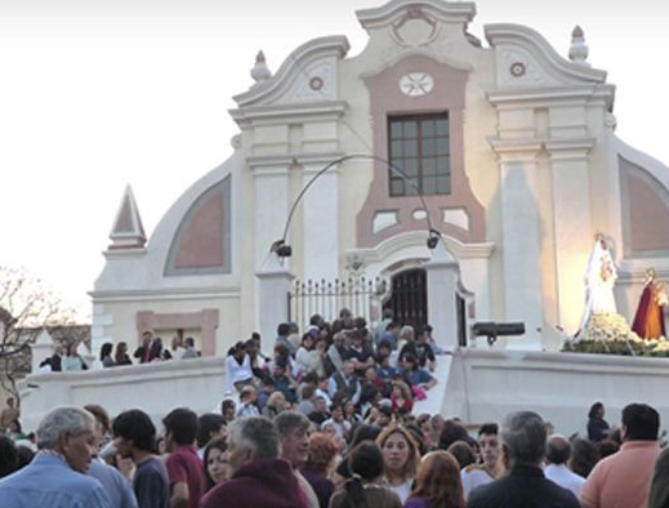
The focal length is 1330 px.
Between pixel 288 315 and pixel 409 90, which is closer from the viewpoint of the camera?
pixel 288 315

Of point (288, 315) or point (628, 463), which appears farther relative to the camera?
point (288, 315)

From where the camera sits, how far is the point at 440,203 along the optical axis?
30.8m

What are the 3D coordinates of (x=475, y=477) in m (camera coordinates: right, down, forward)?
(0.89, 1.42, 8.44)

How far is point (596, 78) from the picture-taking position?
3033 cm

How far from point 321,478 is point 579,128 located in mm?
23432

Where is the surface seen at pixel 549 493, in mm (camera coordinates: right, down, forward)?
(1056, 1173, 6511)

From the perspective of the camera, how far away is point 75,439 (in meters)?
6.20

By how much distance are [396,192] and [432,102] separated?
2267mm

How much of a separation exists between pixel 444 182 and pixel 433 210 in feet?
2.46

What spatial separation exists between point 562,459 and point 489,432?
2.54 feet

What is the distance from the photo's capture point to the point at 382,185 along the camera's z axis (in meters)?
30.9

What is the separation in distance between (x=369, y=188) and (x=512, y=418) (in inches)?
961

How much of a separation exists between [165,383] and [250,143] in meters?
9.60

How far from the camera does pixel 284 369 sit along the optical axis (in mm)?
18820

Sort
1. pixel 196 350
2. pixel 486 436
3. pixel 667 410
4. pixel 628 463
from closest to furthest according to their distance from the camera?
pixel 628 463
pixel 486 436
pixel 667 410
pixel 196 350

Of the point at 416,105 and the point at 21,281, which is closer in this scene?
the point at 416,105

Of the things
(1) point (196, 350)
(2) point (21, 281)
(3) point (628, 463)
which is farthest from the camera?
(2) point (21, 281)

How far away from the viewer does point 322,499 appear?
781 cm

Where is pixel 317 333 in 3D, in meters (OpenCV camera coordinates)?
(-0.25, 1.17, 19.57)

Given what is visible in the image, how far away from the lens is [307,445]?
7987 millimetres

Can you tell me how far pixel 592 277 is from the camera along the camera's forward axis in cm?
2813

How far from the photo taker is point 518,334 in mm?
26241
